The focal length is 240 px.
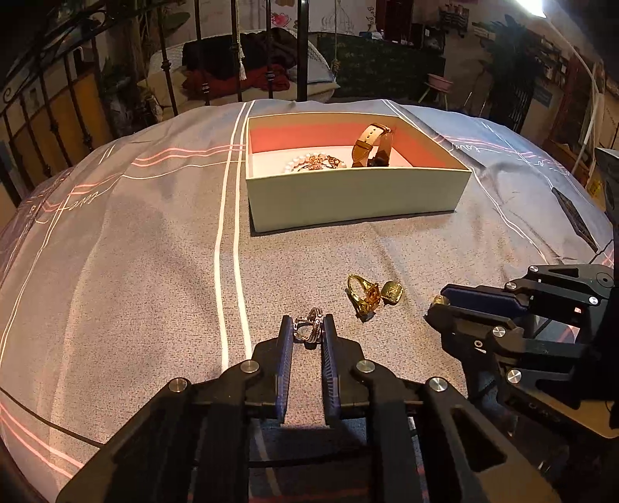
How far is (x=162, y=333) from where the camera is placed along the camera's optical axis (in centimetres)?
11.8

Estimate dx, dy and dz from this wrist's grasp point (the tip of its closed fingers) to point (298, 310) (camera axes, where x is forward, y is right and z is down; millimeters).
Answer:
(6, -6, -6)

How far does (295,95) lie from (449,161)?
4.046ft

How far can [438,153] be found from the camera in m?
0.209

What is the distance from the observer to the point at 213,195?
20.7 cm

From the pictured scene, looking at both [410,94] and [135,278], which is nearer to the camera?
[135,278]

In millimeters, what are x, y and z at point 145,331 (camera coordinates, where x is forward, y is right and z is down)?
(118, -102, 44)

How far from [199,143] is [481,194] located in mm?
372

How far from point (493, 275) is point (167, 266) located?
0.251 metres

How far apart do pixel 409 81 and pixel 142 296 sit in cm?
309.2

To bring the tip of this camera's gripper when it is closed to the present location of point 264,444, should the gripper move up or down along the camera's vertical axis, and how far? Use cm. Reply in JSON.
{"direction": "down", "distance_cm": 5.0}

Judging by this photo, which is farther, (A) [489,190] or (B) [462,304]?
(A) [489,190]

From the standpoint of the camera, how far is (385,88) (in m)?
2.013

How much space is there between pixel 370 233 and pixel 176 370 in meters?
0.162

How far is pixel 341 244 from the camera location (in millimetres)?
170

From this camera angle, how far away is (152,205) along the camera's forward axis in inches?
7.53

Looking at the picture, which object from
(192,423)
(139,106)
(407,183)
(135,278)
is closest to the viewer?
(192,423)

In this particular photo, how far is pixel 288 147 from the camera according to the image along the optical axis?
271 mm

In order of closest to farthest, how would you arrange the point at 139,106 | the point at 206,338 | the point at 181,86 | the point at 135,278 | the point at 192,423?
the point at 192,423 → the point at 206,338 → the point at 135,278 → the point at 139,106 → the point at 181,86

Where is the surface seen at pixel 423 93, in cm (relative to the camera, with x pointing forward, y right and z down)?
(213.2, 140.4, -205.2)

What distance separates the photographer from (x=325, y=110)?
1.191ft

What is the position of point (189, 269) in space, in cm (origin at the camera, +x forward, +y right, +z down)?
(14.7, -8.1, 0.6)

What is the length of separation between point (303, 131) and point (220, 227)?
16.6 centimetres

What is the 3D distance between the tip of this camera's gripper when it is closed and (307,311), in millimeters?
7

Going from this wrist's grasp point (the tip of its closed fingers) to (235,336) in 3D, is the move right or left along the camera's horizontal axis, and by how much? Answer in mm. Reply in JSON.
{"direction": "left", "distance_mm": 41}

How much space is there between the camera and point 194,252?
0.513ft

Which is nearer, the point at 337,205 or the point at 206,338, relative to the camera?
the point at 206,338
